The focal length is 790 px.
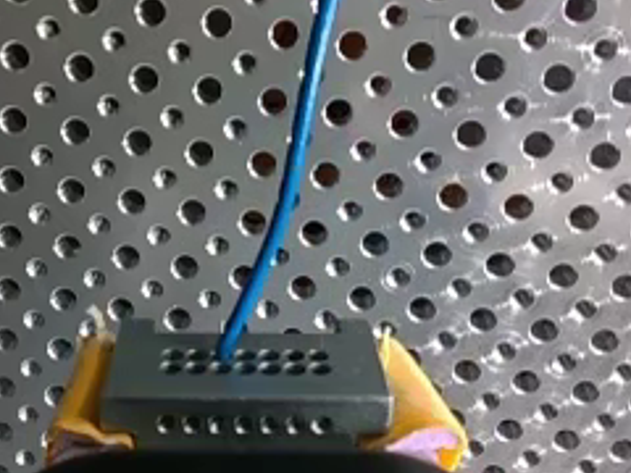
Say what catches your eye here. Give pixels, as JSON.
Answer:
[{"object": "dark connector", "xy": [248, 374]}, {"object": "blue cable", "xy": [303, 137]}]

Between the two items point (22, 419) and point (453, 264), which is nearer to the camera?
point (453, 264)

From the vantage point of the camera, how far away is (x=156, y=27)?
9.17 inches

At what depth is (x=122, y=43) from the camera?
240 millimetres

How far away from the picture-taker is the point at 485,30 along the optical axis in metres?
0.23

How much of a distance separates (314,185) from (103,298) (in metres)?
0.08

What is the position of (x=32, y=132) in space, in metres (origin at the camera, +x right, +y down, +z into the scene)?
(-0.089, -0.033, 0.244)

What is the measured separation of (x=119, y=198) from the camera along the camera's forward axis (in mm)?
253

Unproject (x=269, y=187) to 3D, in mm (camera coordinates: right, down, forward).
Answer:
(-15, -16, 252)

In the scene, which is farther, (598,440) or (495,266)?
(598,440)

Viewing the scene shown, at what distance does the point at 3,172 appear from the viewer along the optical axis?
0.25 meters

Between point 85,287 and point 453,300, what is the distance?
0.12 m

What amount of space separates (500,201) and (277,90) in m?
0.08

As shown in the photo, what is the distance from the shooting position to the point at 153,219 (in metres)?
0.26

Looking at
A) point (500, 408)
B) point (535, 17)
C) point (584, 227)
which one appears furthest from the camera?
point (500, 408)

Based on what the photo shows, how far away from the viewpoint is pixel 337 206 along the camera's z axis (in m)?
0.25

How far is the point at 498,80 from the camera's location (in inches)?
9.46

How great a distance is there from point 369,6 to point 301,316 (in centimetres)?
10.3
